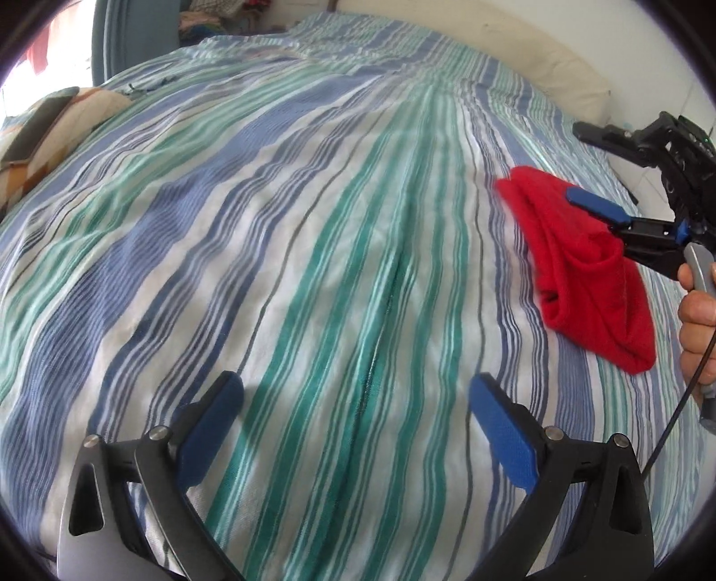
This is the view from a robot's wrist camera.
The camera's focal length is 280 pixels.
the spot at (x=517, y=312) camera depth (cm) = 16.0
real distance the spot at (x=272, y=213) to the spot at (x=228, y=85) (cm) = 32.5
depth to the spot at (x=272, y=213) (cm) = 16.2
